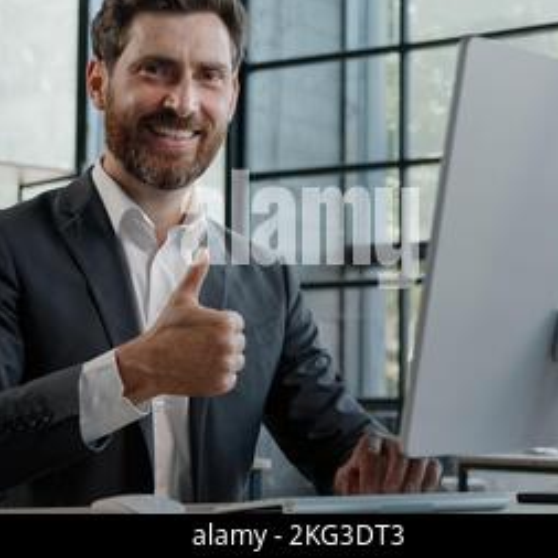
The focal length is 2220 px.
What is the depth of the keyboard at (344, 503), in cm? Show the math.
Edge pixels: (212, 509), (515, 499)
Actual span ≈ 27.6 cm
Span in pixels = √((515 - 212)² + (509 - 499)²) = 303 px
Distance from the camera = focal length × actual span / span in pixels = 2220 × 27.6 / 303 = 202.2 cm
